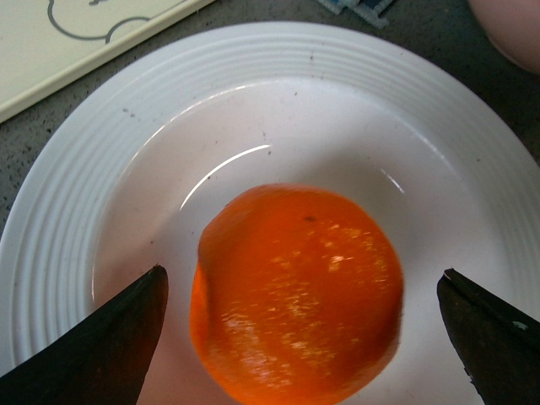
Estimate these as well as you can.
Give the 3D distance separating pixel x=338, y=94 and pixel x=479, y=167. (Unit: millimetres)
68 millimetres.
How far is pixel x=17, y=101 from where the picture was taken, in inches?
6.2 inches.
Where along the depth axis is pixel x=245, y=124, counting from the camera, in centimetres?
15.2 centimetres.
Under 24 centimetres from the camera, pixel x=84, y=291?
Yes.
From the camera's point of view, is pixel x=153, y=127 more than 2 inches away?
Yes.
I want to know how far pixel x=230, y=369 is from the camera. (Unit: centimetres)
8.6 centimetres.
